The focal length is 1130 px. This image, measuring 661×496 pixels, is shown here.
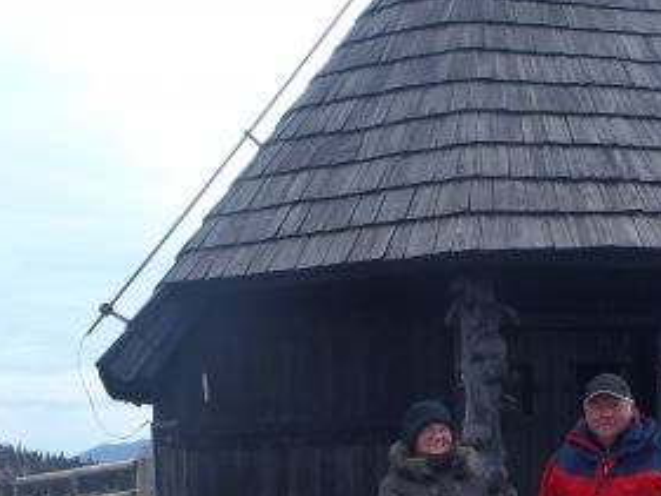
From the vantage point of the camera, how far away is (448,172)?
627cm

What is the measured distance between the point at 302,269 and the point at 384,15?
2.47 metres

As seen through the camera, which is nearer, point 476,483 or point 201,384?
point 476,483

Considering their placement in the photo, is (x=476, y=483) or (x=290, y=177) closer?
(x=476, y=483)

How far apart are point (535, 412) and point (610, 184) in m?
1.54

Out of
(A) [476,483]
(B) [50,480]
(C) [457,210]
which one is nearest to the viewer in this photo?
(A) [476,483]

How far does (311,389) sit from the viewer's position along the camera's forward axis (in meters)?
6.79

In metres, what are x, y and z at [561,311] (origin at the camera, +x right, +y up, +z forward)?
(1.40, -0.38, 6.76)

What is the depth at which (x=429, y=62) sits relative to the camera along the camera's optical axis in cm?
715

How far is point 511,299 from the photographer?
266 inches

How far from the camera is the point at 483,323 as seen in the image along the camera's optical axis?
5.87 meters

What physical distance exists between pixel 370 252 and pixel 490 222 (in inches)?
25.5

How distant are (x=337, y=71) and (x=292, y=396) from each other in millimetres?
2266

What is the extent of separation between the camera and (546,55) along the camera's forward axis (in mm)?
7141

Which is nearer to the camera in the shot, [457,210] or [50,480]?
[457,210]

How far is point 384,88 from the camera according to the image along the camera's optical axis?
7205 mm

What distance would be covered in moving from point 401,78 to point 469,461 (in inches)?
123

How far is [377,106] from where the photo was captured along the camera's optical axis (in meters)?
7.10

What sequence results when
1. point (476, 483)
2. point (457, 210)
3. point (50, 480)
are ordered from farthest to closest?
point (50, 480), point (457, 210), point (476, 483)

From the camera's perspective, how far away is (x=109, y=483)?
64.6 ft

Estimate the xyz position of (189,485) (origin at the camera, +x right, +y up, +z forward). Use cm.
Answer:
(-83, -140, 669)

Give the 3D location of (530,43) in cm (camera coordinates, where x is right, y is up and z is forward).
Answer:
(127, 130, 723)

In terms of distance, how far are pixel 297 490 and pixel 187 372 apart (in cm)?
97
